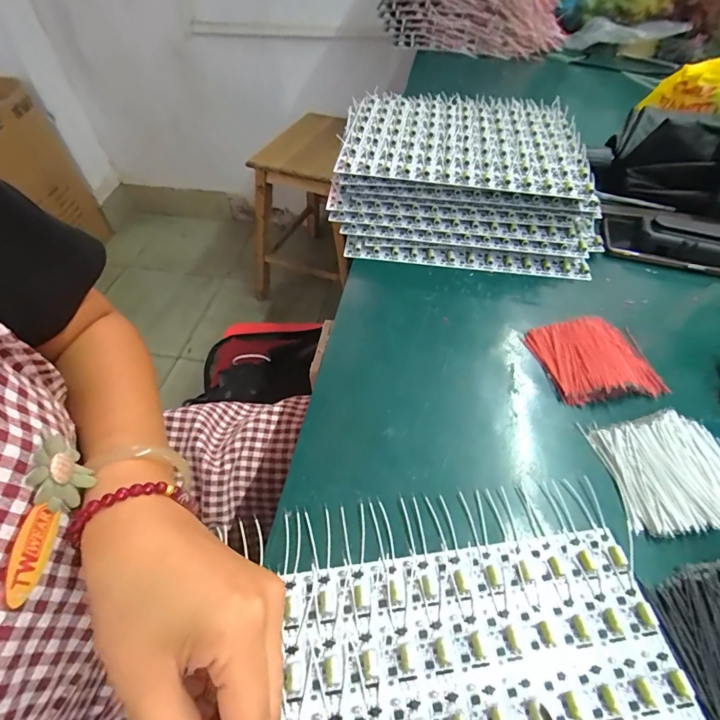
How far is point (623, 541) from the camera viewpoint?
293 millimetres

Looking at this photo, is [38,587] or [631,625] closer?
[38,587]

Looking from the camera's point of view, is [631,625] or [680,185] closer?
[631,625]

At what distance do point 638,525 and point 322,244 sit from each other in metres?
1.601

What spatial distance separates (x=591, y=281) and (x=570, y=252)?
0.043 m

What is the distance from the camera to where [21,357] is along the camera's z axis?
0.681ft

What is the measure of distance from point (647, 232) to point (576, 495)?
0.364 m

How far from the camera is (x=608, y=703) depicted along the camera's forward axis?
0.771 ft

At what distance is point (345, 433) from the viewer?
1.135 feet

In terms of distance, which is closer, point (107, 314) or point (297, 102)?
point (107, 314)

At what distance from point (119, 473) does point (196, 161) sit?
5.651 feet

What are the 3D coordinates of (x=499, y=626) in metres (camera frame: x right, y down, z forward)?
(0.089, 0.169, 0.258)

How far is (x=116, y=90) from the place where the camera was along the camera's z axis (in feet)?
4.709

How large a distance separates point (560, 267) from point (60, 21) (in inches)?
67.85

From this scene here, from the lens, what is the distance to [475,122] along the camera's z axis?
0.551 meters

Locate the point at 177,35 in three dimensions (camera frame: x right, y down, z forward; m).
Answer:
(-0.584, -1.040, 1.298)

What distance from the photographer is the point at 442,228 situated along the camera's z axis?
48.0 cm

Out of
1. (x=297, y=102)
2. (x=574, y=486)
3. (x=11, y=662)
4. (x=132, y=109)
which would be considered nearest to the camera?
(x=11, y=662)

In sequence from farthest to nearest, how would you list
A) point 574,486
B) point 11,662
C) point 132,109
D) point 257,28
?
point 132,109 > point 257,28 > point 574,486 > point 11,662

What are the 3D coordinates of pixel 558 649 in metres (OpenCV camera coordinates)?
(0.123, 0.179, 0.251)

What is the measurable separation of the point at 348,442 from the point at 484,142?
42.2cm

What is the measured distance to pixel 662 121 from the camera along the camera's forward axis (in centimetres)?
52.7

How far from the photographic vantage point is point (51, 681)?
0.194 metres
